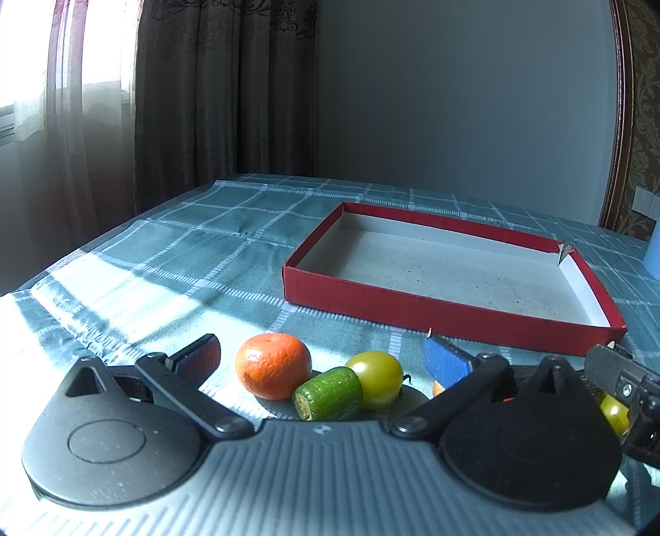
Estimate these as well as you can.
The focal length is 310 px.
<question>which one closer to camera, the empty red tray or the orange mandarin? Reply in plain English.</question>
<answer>Comparing how far the empty red tray and the orange mandarin are from the camera, the nearer is the orange mandarin.</answer>
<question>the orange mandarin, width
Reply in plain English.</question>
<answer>The orange mandarin is roughly 4.3 centimetres across.</answer>
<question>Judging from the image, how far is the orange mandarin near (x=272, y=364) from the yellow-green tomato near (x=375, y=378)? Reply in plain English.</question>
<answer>A string stretched from the orange mandarin to the yellow-green tomato would measure 5.5 centimetres.</answer>
